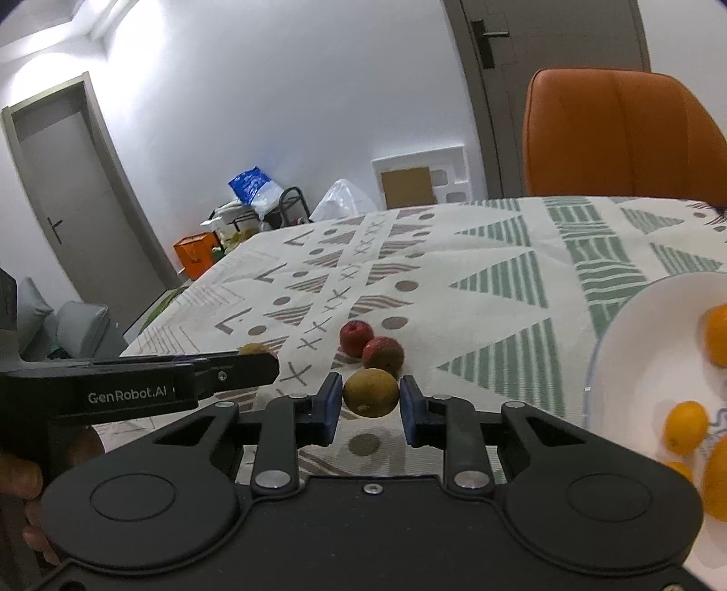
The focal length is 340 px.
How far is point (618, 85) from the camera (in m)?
0.42
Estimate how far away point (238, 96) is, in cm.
157.6
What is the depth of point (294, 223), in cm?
191.3
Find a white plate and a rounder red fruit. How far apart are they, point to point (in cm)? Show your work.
White plate: pixel (649, 364), depth ≈ 13.4 cm
Rounder red fruit: pixel (357, 333), depth ≈ 22.5 cm
Difference across the image ≈ 15.9 cm
Depth difference = 22.5 − 13.4 = 9.1 cm
Distance = √(difference across the image² + depth difference²) = √(15.9² + 9.1²) = 18.3 cm
